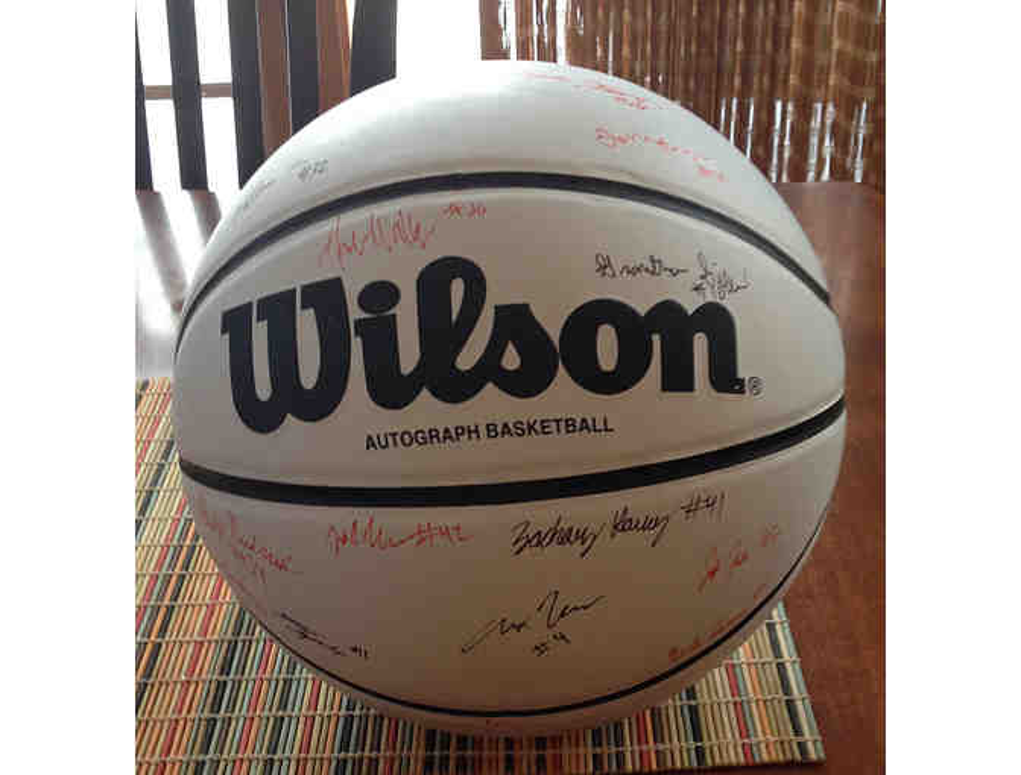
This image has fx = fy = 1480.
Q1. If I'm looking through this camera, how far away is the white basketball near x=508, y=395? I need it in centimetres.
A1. 50 cm.

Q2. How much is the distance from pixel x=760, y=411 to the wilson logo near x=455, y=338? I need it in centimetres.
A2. About 11 cm.

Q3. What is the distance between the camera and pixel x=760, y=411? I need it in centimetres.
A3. The depth is 53 cm.

